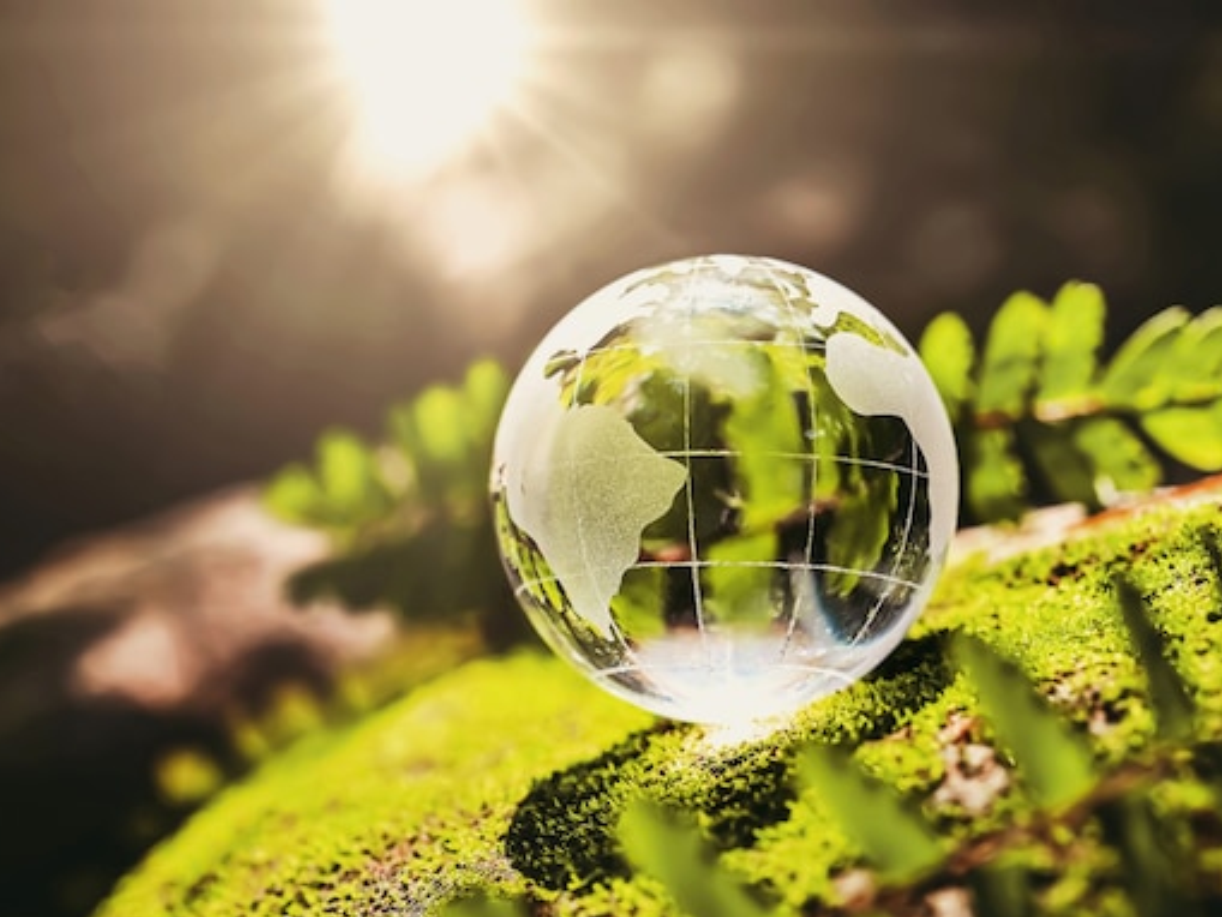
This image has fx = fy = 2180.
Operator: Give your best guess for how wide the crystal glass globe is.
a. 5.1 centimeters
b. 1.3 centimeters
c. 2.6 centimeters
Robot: a
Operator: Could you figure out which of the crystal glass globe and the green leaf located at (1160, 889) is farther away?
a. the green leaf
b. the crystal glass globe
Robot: b
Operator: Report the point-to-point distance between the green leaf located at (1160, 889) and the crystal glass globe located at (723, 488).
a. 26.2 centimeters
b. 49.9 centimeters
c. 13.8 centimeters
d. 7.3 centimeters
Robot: d
